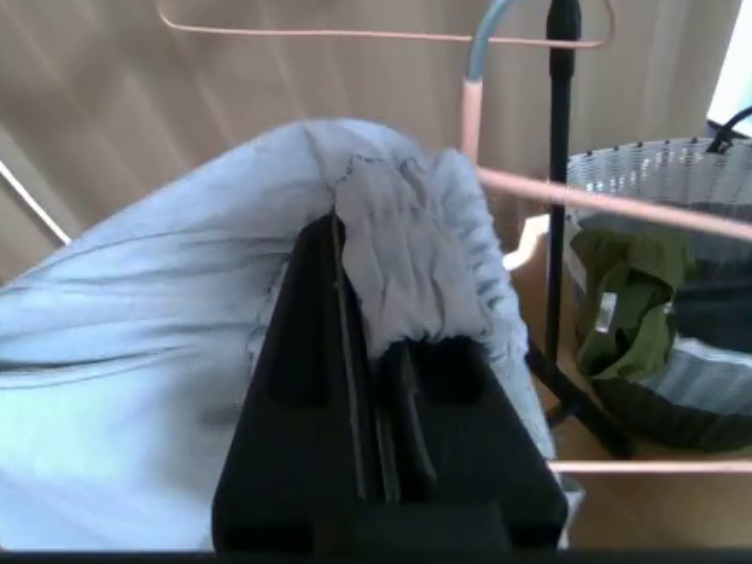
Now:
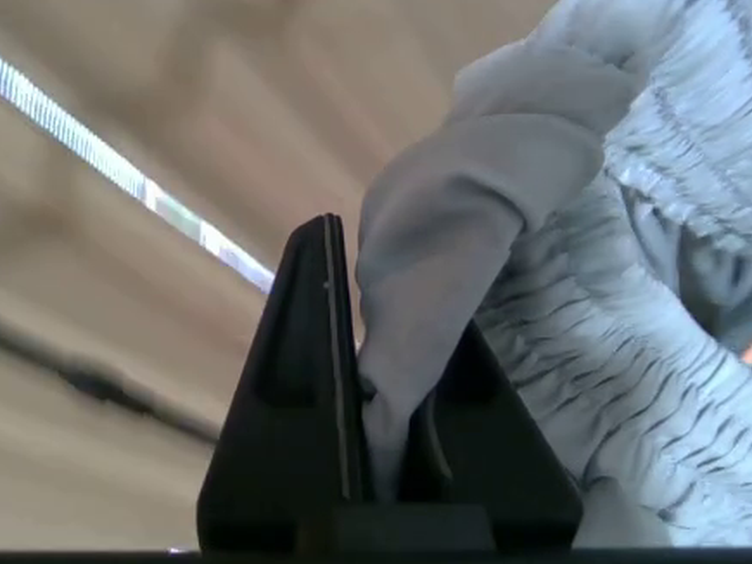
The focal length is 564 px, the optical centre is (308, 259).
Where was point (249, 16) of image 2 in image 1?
[157, 55]
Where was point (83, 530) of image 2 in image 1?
out of view
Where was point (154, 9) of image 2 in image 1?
[65, 24]
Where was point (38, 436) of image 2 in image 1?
out of view
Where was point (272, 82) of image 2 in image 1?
[165, 118]
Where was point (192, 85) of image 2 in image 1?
[87, 102]
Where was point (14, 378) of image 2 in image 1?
out of view
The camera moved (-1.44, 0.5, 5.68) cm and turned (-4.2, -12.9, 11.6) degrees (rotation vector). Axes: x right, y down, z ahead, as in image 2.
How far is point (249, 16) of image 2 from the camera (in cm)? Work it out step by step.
Same point in image 1: (157, 55)
Lens distortion: small
Corrected for the turn = (157, 55) rotated by (4.2, 12.9, -11.6) degrees = (243, 39)
Disparity in y = 39 - 16 = 23 px
Pixels from centre = 39 - 259 = -220 px
Depth = (focal length * move down - pixels from centre * move ahead) / disparity = (564 * 0.5 - (-220) * 5.68) / 23 = (282 - (-1249.6)) / 23 = 1531.6 / 23 = 66.6 cm
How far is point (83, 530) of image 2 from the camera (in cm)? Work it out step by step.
Same point in image 1: out of view, so can't triangulate
Depth by eye: about 114.7 cm
